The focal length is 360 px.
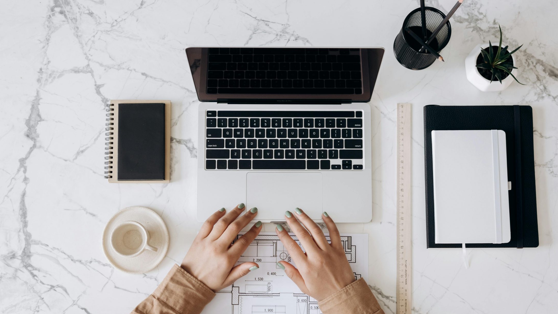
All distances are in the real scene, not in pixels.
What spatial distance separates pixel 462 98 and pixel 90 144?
101 centimetres

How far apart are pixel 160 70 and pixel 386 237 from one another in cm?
75

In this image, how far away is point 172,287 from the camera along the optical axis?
874 mm

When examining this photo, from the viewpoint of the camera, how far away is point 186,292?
87cm

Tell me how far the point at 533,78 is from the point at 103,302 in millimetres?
1296

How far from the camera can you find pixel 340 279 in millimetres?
855

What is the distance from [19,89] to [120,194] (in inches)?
15.9

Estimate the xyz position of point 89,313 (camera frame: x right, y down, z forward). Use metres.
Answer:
(-0.49, 0.41, 0.94)

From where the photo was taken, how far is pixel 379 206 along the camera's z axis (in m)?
0.93

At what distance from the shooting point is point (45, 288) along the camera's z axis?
954 mm

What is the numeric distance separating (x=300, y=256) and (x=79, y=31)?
2.80 ft

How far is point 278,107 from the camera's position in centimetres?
92

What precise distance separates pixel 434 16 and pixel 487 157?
1.24ft

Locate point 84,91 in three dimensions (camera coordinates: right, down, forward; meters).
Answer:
(-0.53, -0.18, 1.00)

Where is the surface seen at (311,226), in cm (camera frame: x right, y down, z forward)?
(8, 17, 88)

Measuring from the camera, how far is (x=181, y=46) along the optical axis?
3.25 feet

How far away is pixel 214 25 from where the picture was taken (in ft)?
3.26

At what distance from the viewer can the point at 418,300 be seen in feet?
2.97
